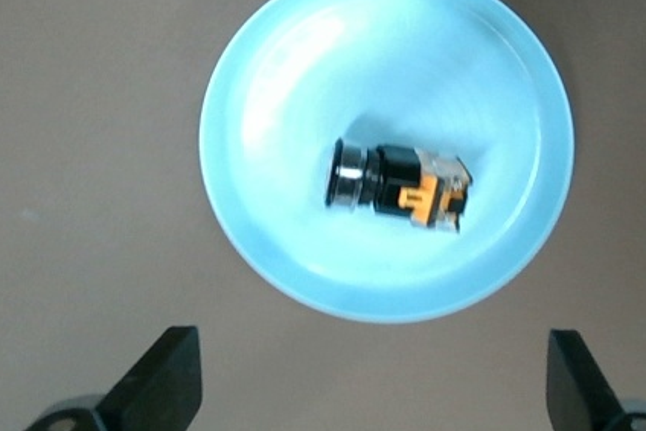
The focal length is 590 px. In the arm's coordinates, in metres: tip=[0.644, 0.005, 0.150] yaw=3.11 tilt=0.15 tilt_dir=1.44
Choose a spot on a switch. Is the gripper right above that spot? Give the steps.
Switch: at (398, 186)
Going straight down, the gripper lands at: (391, 211)
Gap right in the image ~ 0.004 m
Gap up in the image ~ 0.013 m
Image right, in the arm's axes = (cos(yaw), sin(yaw)) = (cos(3.11), sin(3.11)) = (-1.000, 0.032)
Image up, in the arm's axes = (-sin(yaw), cos(yaw)) = (-0.032, -1.000)
Move = gap right * image right + gap up * image up = 0.004 * (-1.000, 0.032) + 0.013 * (-0.032, -1.000) = (-0.004, -0.013) m
New position = tip + move = (0.644, 0.005) + (-0.004, -0.013) = (0.640, -0.008) m
Distance to move = sqrt((-0.004)**2 + (-0.013)**2) = 0.014 m
Lined up (within 0.02 m)? 0.014 < 0.02, so yes
